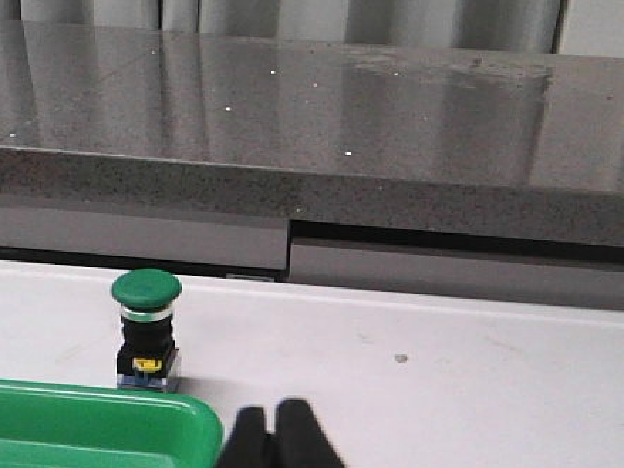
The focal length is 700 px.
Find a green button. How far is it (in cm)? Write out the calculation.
Location: (144, 289)
Edges: (111, 289), (181, 289)
Size in the image = 181 − 111 = 70 px
Actual size ≈ 3.8 cm
Distance = focal length × actual size / size in the image = 700 × 3.8 / 70 = 38.0 cm
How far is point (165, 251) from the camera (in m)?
0.566
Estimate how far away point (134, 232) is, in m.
0.560
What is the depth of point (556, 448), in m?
0.396
